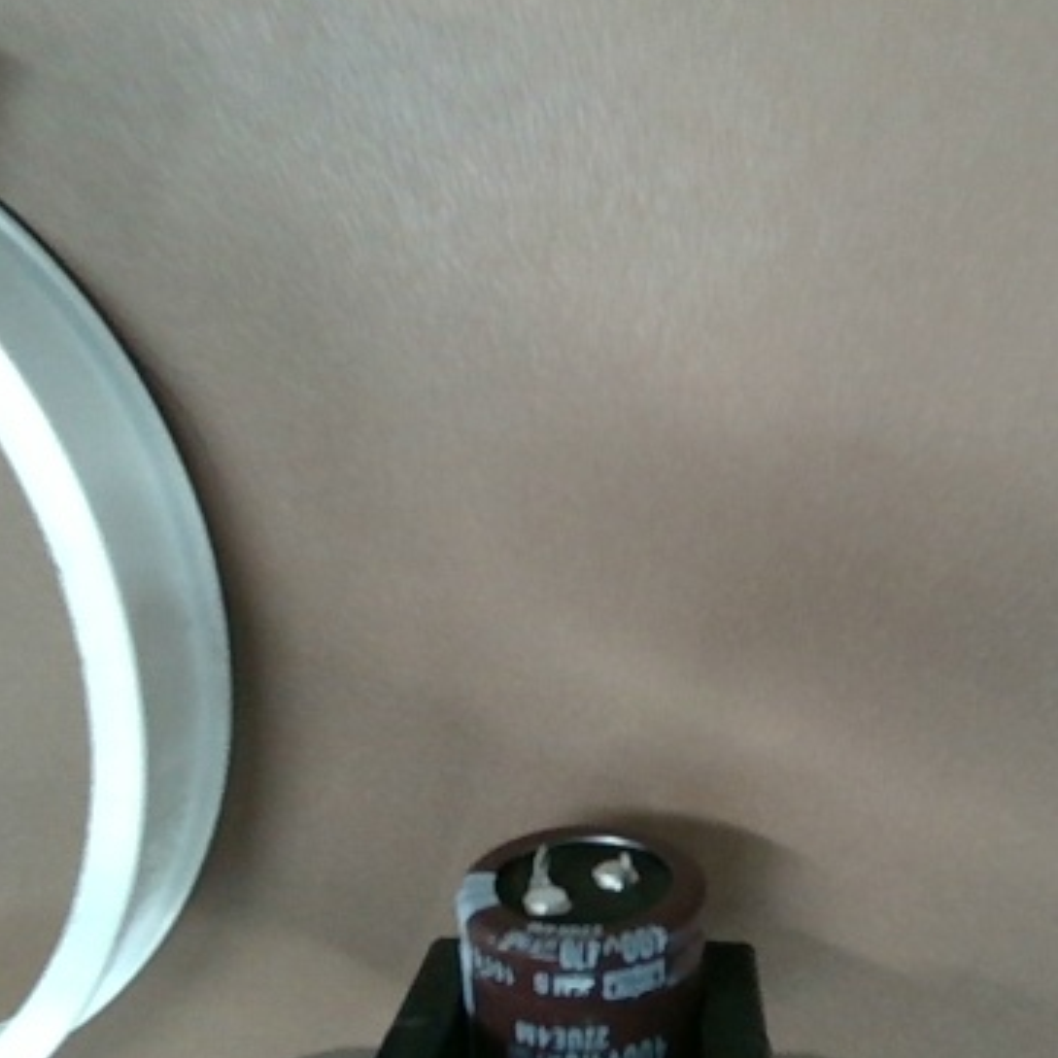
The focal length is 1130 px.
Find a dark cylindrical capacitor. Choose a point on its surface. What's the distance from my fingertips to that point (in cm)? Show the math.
Where the fingertips would meet: pixel (588, 1045), depth ~ 16.4 cm
Dark cylindrical capacitor: pixel (581, 919), depth ~ 13.3 cm
Ahead = object depth - fingertip depth = 13.3 - 16.4 = -3.1 cm
Right of the fingertips ~ 0.1 cm
Down from the fingertips ~ -2.7 cm
Total distance = sqrt(ahead**2 + right**2 + down**2) = sqrt((-3.1)**2 + 0.1**2 + (-2.7)**2) = 4.1 cm
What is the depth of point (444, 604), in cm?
16.0
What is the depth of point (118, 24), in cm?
14.8
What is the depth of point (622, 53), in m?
0.14
